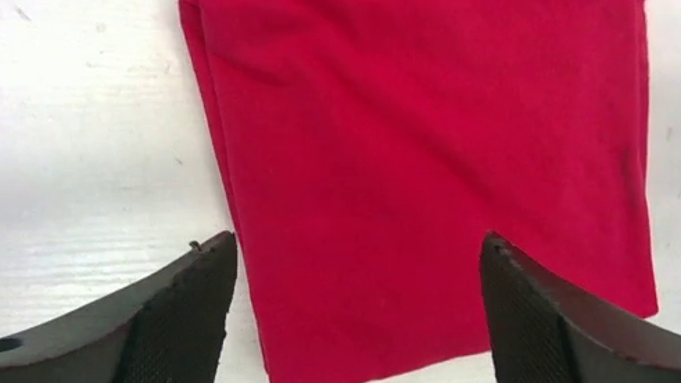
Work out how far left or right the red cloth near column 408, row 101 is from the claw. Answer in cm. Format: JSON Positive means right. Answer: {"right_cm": 2.1}
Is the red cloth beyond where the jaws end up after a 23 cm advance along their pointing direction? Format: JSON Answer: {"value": false}
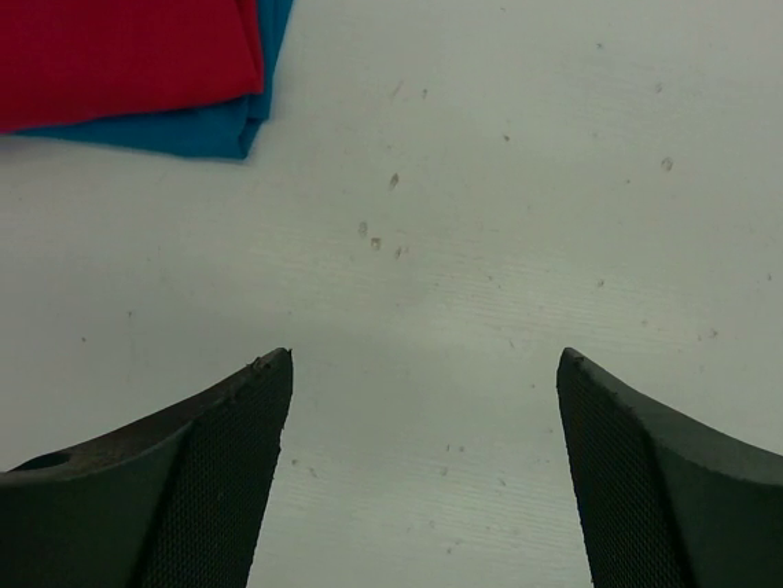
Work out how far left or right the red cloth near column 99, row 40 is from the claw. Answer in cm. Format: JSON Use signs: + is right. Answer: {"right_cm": -17.4}
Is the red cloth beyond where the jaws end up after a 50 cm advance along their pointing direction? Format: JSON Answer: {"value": false}
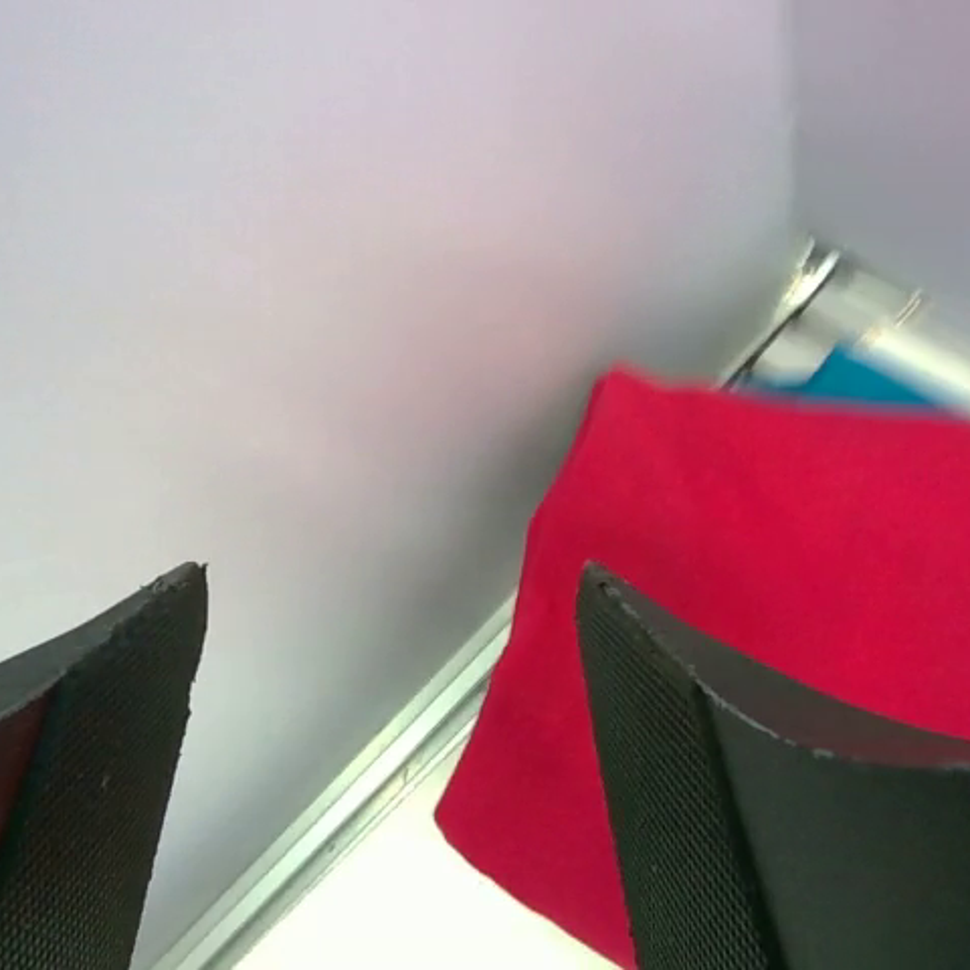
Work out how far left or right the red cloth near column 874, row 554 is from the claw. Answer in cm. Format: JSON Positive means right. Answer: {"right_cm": 15.4}
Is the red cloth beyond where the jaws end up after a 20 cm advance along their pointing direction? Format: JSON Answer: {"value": false}
